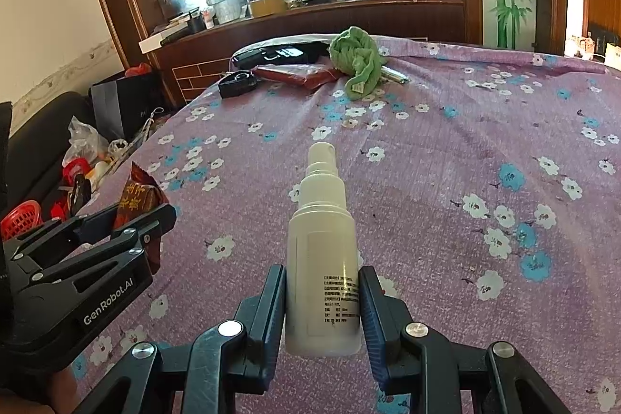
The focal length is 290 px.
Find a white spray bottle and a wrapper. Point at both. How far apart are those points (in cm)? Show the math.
White spray bottle: pixel (321, 250), depth ~ 11.0 cm
Wrapper: pixel (136, 197), depth ~ 16.9 cm
Offset in the image plane ~ 12.6 cm
Depth offset = 16.9 - 11.0 = 5.9 cm
Distance = sqrt(offset in the image plane**2 + depth offset**2) = sqrt(12.6**2 + 5.9**2) = 13.9 cm
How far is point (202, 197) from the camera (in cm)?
26.7
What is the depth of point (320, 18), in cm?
66.9
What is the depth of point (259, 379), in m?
0.064
